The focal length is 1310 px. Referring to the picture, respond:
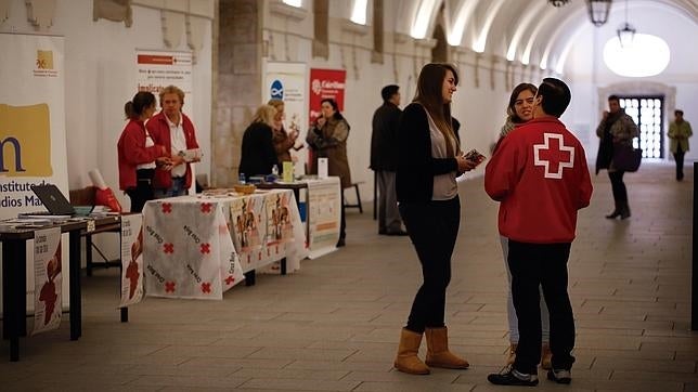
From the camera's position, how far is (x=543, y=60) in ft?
133

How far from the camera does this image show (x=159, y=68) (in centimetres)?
1129

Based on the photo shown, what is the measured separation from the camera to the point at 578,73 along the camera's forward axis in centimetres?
4250

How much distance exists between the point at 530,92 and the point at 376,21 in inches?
600

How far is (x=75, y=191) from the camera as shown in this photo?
1065cm

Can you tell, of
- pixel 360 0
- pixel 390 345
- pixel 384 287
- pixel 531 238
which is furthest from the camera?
pixel 360 0

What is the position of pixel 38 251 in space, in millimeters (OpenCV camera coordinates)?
(-1630, 293, 6891)

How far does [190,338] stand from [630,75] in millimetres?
35856

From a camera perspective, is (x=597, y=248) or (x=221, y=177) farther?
(x=221, y=177)

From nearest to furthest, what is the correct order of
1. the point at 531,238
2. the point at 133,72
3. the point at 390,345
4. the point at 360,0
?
the point at 531,238, the point at 390,345, the point at 133,72, the point at 360,0

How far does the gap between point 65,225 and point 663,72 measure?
3581 cm

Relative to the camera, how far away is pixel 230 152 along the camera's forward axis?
15.5 metres

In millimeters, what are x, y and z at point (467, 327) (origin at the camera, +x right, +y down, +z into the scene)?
(700, 777, 7746)

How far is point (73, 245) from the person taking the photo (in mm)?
7414

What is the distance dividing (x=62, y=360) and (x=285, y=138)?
5779 mm

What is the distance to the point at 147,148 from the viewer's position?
9.98m

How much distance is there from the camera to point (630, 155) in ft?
49.1

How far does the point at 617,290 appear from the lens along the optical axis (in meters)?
9.42

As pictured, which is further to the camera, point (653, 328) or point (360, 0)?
point (360, 0)

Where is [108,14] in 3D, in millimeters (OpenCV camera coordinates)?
(-2143, -1620, 11719)

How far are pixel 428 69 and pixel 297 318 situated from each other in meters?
2.46

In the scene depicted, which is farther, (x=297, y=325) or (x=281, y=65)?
(x=281, y=65)

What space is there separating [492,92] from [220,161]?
18098 mm
